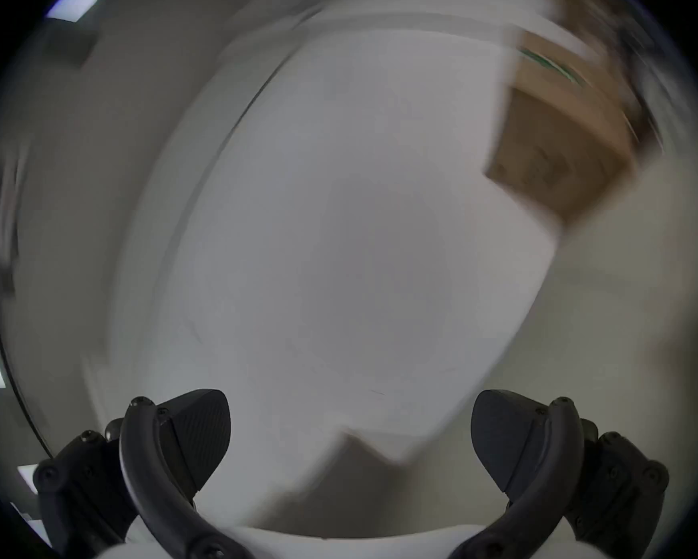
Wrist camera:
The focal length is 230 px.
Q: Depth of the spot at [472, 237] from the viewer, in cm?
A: ~98.0cm
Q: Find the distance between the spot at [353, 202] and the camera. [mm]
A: ~1191mm
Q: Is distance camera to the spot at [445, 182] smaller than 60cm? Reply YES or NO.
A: NO
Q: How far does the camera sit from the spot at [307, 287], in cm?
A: ~123.8cm
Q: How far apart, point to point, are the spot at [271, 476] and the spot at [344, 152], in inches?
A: ~89.0in
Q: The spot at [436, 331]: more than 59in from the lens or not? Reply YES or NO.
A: NO
